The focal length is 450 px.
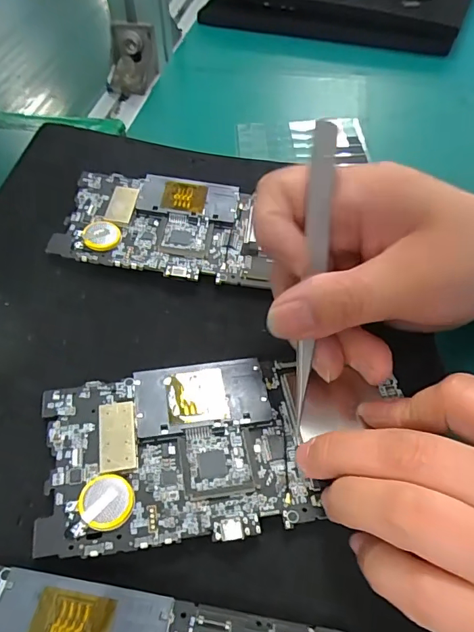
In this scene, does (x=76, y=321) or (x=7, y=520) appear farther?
(x=76, y=321)

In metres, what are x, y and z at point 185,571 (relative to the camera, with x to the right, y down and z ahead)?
(-0.019, 0.093, 0.159)

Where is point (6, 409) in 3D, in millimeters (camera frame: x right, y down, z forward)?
(-100, 41, 191)

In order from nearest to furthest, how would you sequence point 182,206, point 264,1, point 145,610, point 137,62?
1. point 145,610
2. point 182,206
3. point 137,62
4. point 264,1

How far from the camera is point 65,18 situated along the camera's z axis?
78.2 cm

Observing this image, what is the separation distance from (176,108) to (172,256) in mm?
214

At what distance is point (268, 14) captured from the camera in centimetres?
46.5

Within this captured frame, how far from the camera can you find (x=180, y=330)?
228mm

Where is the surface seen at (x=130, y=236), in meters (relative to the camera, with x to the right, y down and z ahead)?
(-0.059, -0.044, 0.251)

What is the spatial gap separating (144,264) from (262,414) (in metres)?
0.10

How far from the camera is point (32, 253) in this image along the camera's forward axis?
243 mm

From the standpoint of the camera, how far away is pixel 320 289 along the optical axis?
0.555ft

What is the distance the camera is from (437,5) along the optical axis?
44.2 cm

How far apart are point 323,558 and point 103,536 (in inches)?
3.21

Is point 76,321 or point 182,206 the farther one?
point 182,206

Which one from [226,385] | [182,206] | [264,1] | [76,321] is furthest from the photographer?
[264,1]

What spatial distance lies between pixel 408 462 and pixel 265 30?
46.8 centimetres

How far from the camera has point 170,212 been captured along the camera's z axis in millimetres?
263

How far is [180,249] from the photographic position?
248 mm

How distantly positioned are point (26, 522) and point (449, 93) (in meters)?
0.43

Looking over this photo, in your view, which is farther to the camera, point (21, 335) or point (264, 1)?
point (264, 1)

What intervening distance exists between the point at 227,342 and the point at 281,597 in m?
0.11

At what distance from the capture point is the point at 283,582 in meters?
0.16
